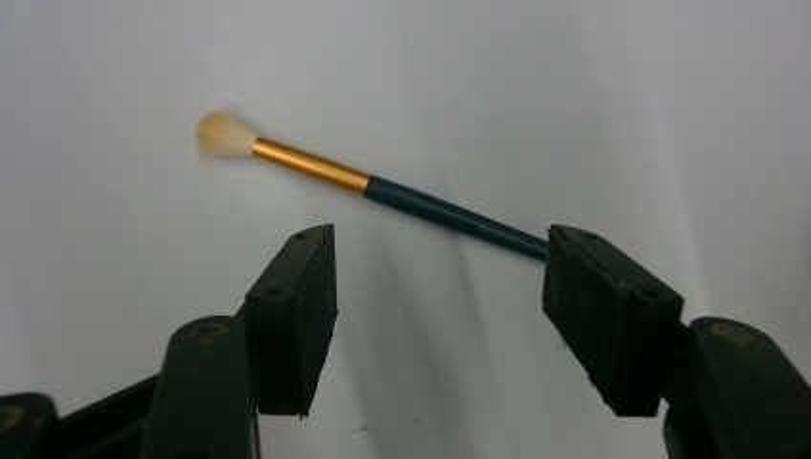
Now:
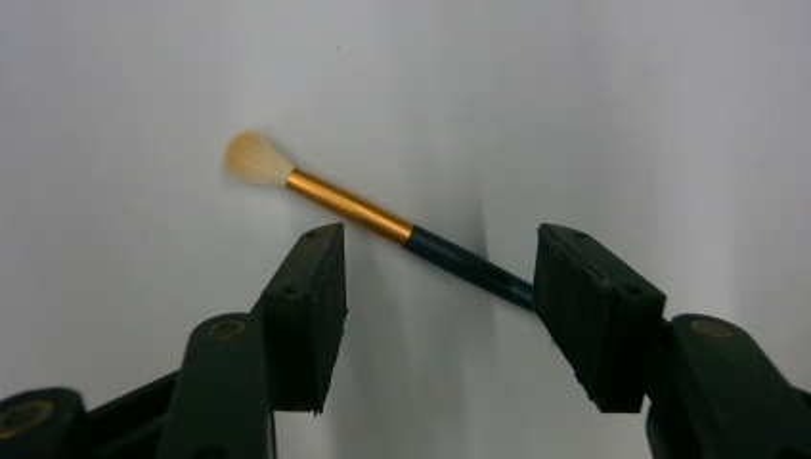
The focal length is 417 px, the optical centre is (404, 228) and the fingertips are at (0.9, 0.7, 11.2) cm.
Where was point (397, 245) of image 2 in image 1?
[359, 195]
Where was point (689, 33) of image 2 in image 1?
out of view
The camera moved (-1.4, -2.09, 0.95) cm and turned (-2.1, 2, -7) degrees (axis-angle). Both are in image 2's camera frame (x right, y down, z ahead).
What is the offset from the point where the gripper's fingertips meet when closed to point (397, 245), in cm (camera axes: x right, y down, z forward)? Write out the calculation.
Same point in image 1: (359, 195)
Lens distortion: small
Without the rotation = (359, 195) rotated by (2.1, -2, 7) degrees = (349, 173)
Shift in y = 173 - 245 = -72 px
Pixels from centre = 173 - 228 = -55 px
Depth = (focal length × move down - pixels from centre × move ahead) / shift = (417 × (-2.09) - (-55) × 0.95) / (-72) = (-871.53 - (-52.25)) / (-72) = -819.28 / (-72) = 11.4 cm
Right of the camera = (x - centre x) × depth / focal length = (397 - 404) × 11.4 / 417 = -0.2 cm
Down from the camera = (y - centre y) × depth / focal length = (245 - 228) × 11.4 / 417 = 0.5 cm
From the fingertips = (right, down, depth) - fingertips = (-0.2, 0.5, 11.4) - (0.9, 0.7, 11.2) = (-1.1, -0.2, 0.2) cm
Would closing now pinch that exact spot? yes
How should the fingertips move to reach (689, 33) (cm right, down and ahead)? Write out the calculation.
Same point in image 1: out of view, so can't triangulate
Depth by eye ≈ 12.4 cm
Right of the camera ≈ 8.6 cm
Down from the camera ≈ -5.9 cm
From the fingertips = (right, down, depth) - fingertips = (8.6, -5.9, 12.4) - (0.9, 0.7, 11.2) = (7.7, -6.6, 1.2) cm
Would closing now pinch that exact spot? no
